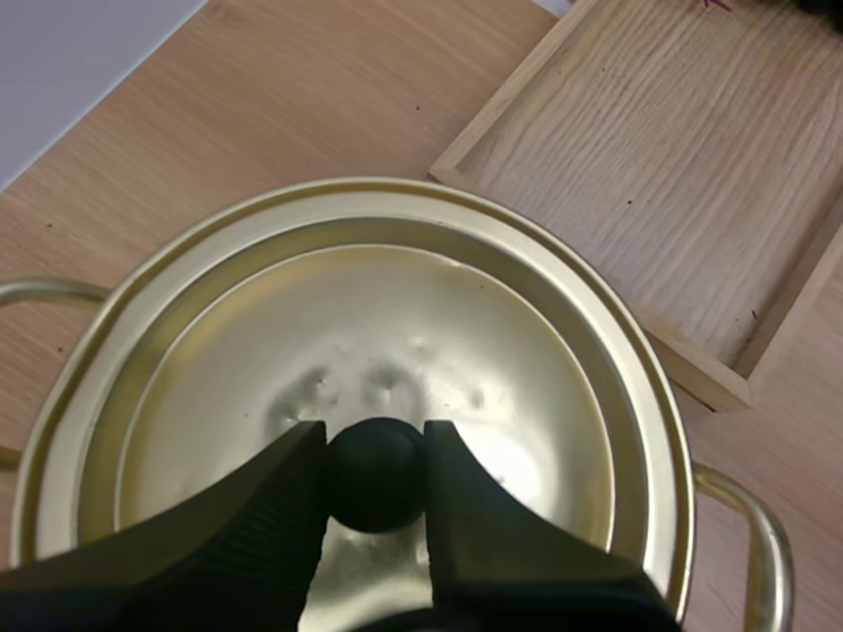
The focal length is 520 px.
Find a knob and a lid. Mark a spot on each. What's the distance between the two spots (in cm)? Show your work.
Knob: pixel (376, 485), depth ≈ 11.7 cm
Lid: pixel (395, 329), depth ≈ 14.6 cm
Offset across the image ≈ 3.5 cm
Depth offset = 14.6 - 11.7 = 2.9 cm
Distance = √(offset across the image² + depth offset²) = √(3.5² + 2.9²) = 4.5 cm
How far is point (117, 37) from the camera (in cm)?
24.2
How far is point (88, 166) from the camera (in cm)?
22.7
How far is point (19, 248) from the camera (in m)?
0.217
